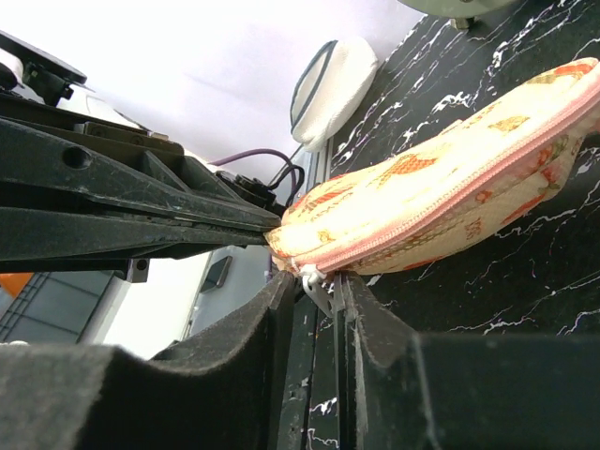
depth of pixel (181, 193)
16.6 cm
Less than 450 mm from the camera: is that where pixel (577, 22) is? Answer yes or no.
Yes
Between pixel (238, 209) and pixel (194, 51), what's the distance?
64.0 cm
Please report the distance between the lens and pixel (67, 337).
186.5 cm
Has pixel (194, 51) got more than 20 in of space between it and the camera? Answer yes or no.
Yes
